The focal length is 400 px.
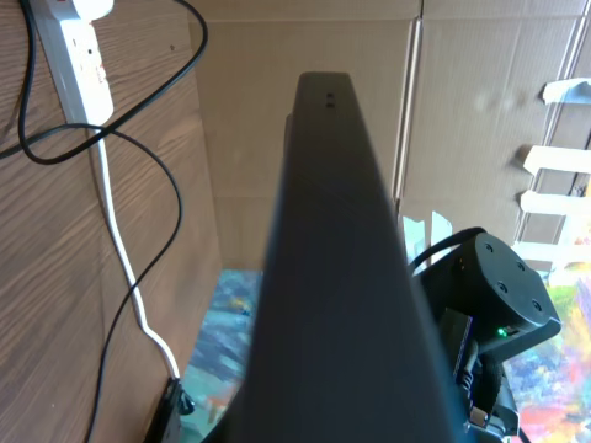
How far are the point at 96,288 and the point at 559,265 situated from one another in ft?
3.576

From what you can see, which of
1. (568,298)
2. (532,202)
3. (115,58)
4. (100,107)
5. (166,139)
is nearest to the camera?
(100,107)

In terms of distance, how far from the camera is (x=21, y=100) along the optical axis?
1.133 feet

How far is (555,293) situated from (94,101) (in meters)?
1.182

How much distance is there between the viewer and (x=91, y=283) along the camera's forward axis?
45.3 cm

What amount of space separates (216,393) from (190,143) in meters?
0.920

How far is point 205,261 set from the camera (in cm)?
90.1

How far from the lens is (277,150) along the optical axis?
3.003 ft

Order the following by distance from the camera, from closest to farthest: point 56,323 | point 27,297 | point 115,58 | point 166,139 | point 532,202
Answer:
point 27,297, point 56,323, point 115,58, point 166,139, point 532,202

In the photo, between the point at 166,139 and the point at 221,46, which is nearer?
the point at 166,139

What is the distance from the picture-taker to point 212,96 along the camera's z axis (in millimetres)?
859

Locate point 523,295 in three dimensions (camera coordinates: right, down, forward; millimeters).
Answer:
(122, 40, 212)

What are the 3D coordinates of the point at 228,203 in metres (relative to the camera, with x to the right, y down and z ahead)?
(-0.166, -0.044, 0.988)

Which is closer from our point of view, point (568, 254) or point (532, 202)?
point (532, 202)

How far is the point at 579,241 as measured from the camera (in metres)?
0.999

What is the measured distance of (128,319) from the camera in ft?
1.784

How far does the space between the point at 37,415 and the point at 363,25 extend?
0.789 m

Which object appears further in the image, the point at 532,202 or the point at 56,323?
the point at 532,202

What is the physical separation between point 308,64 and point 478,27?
0.335 meters

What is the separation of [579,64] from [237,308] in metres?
1.003

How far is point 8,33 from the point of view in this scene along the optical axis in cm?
33.0

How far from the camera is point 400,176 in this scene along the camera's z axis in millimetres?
935

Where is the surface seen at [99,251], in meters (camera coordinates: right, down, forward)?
(-0.232, 0.036, 0.470)
